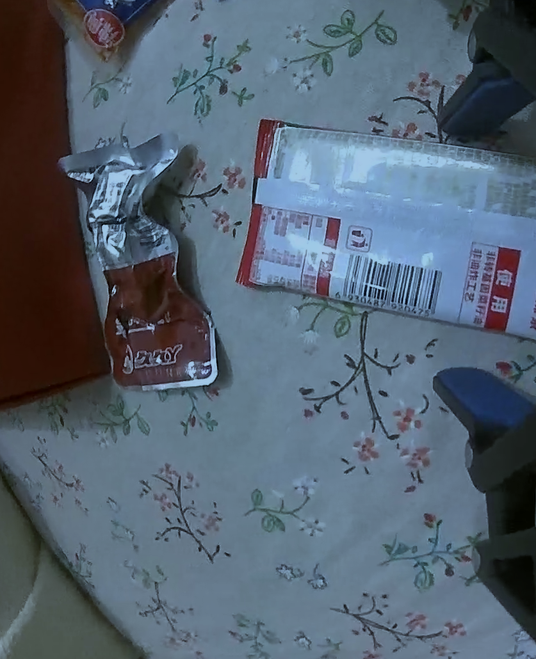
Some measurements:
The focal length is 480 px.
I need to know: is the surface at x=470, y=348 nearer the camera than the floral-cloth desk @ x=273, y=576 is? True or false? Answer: True
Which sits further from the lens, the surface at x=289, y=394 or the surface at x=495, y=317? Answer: The surface at x=289, y=394
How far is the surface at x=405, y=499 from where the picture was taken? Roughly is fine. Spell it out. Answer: Seventeen centimetres
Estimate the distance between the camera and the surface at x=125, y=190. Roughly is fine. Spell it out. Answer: Eighteen centimetres
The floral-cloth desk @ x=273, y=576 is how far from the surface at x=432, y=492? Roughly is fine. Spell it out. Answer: Nine centimetres
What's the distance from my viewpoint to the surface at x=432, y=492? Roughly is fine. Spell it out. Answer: Seventeen centimetres
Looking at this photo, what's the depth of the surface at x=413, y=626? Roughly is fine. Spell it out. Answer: Eighteen centimetres
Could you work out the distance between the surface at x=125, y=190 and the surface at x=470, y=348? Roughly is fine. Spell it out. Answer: Fourteen centimetres
